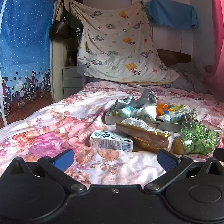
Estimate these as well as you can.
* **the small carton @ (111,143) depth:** 304 mm
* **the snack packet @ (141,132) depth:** 299 mm
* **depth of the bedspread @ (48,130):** 346 mm
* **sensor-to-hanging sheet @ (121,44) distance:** 1439 mm
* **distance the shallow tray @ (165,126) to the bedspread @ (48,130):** 366 mm
